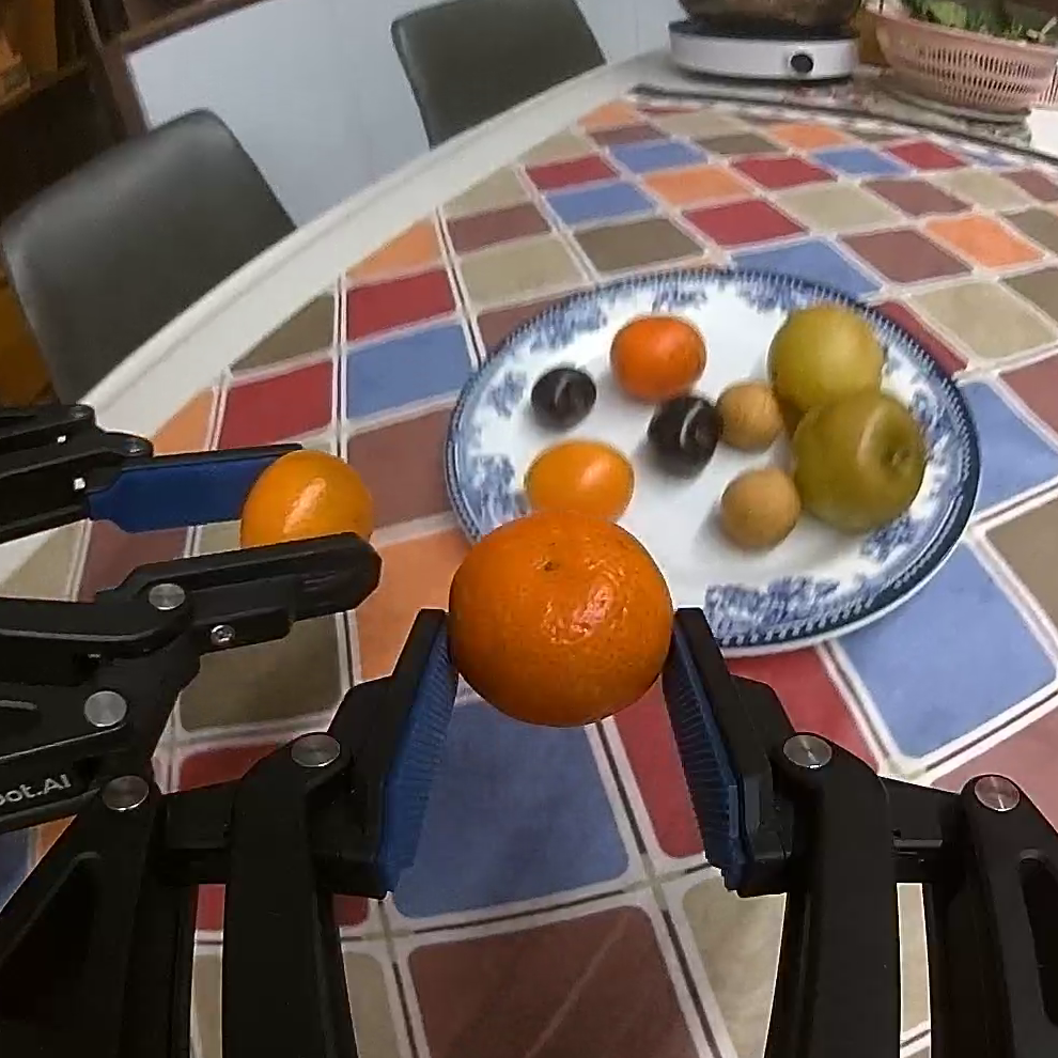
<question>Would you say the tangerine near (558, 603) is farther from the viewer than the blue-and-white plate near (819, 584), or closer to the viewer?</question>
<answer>closer</answer>
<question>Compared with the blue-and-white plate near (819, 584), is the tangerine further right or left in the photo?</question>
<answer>left</answer>
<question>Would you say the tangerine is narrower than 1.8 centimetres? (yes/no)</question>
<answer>No</answer>
